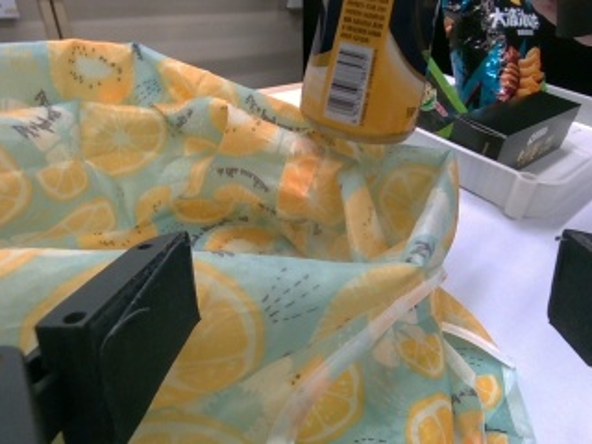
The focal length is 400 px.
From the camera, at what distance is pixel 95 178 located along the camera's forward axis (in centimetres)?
21.7

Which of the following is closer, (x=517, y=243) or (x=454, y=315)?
(x=454, y=315)

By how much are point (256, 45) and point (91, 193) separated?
5.442ft

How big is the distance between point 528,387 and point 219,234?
19.3cm

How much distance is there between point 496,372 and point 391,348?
0.080 m

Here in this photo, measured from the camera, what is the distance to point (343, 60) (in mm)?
172

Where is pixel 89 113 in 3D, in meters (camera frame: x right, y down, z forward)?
(-0.106, -0.056, 0.217)

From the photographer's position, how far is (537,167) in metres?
0.399

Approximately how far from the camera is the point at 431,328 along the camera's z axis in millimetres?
183

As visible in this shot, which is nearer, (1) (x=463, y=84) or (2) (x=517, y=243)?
(2) (x=517, y=243)

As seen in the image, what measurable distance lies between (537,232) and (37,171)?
0.337 meters

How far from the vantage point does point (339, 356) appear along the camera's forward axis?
0.115m

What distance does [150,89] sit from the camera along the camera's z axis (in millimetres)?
233

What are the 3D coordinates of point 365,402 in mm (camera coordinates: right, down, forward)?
(27, 69, 151)

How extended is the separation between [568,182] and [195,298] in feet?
1.091

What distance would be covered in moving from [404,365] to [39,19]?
1.463 m

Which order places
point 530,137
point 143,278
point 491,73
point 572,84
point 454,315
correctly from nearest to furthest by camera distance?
point 143,278
point 454,315
point 530,137
point 491,73
point 572,84

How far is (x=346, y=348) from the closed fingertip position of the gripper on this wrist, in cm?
3.0

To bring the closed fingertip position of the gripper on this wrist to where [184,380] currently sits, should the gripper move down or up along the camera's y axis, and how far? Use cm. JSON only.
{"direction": "down", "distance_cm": 3.1}

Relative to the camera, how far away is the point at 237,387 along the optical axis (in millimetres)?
114

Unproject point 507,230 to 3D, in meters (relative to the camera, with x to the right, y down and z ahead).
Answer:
(0.171, 0.007, 0.310)

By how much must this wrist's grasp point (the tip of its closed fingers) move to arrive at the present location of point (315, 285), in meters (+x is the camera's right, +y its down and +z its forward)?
(-0.014, 0.011, 0.004)

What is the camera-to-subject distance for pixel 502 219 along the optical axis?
322mm

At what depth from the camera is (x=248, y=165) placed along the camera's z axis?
0.764 ft

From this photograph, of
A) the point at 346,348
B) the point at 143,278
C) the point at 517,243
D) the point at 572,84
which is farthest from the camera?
the point at 572,84

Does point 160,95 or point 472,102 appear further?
point 472,102

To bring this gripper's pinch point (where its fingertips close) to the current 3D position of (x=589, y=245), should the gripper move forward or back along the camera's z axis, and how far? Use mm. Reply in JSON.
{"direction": "back", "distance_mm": 36}
